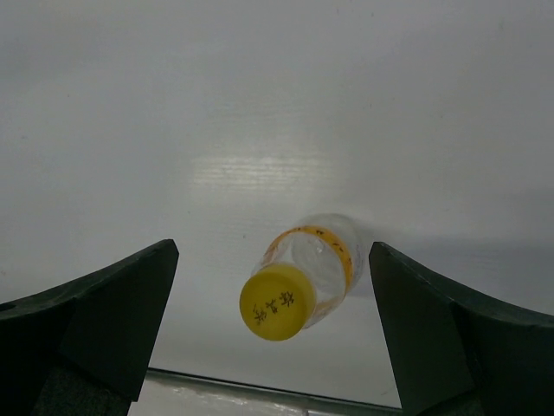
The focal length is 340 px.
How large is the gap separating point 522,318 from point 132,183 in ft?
1.11

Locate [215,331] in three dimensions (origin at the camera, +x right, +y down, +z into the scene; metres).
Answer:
(-0.065, 0.118, 0.318)

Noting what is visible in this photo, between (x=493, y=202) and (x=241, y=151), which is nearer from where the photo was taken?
(x=493, y=202)

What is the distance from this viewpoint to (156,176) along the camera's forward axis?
330mm

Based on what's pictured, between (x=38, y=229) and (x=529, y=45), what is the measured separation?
49.1cm

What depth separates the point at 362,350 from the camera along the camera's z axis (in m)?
0.28

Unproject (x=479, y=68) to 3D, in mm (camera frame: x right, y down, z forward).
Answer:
(144, -101, 249)

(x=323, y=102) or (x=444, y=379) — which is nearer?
(x=444, y=379)

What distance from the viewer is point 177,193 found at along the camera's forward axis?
0.32 meters

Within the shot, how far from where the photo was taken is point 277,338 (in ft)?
0.50

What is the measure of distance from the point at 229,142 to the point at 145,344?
0.22 meters

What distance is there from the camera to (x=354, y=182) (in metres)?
0.28

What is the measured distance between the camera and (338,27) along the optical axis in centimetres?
27.6

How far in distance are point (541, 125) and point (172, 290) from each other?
0.34 metres

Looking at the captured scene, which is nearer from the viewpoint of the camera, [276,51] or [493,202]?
[493,202]

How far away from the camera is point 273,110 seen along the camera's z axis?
295 mm

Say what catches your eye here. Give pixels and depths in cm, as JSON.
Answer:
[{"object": "short orange-capped bottle", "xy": [305, 276], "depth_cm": 16.7}]

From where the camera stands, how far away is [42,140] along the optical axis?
1.213 ft
